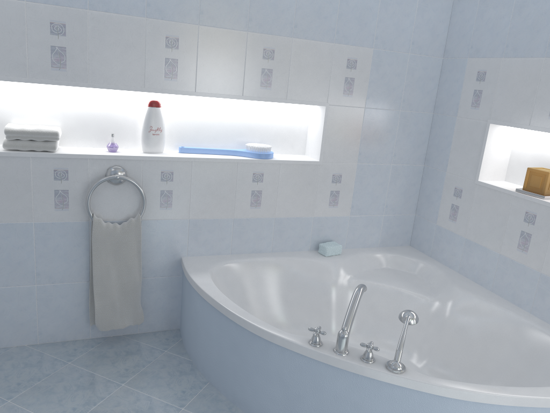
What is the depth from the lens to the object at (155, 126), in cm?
250.4
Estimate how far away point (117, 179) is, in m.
2.38
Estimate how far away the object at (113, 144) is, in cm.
243.8
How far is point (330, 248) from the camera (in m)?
2.89
